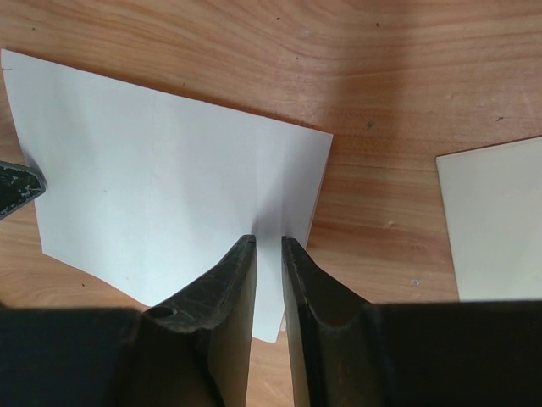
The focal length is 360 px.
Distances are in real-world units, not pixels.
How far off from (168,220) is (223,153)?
45 mm

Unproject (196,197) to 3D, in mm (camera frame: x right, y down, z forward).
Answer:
(-31, -2, 154)

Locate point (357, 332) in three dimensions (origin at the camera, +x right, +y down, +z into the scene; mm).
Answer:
(10, 14, 40)

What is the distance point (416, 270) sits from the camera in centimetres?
13.9

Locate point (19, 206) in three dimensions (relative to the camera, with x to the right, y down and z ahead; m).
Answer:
(-0.115, 0.001, 0.165)

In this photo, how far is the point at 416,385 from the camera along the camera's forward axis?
29 millimetres

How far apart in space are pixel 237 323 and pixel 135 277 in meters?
0.117

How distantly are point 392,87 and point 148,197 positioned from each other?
110mm

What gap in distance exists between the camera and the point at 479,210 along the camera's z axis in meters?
0.121

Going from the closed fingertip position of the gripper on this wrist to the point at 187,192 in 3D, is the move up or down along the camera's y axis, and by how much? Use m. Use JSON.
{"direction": "up", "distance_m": 0.022}

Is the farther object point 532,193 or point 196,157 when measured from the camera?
point 196,157

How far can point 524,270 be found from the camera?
0.125m

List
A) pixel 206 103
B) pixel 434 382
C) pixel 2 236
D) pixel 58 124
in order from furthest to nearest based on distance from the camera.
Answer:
pixel 2 236, pixel 58 124, pixel 206 103, pixel 434 382

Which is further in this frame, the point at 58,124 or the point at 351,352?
the point at 58,124

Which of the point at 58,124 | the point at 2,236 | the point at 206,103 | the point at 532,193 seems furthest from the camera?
the point at 2,236

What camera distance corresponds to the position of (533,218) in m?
0.117

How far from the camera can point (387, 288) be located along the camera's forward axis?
0.478 feet

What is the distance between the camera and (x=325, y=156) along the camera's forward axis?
0.129m

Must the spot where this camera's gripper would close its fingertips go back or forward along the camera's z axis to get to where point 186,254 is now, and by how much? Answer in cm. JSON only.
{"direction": "forward", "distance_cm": 2.1}

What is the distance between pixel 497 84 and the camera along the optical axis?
0.342ft

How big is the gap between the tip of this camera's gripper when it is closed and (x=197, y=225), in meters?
0.030

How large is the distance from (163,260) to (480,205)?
13.7cm

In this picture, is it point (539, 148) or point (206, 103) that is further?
point (206, 103)

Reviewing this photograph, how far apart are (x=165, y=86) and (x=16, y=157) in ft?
0.317

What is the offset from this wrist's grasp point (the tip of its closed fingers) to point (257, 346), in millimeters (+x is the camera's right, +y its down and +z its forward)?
(-2, 55, 34)

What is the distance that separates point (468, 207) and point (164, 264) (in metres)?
0.135

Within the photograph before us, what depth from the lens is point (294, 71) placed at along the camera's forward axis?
0.120 meters
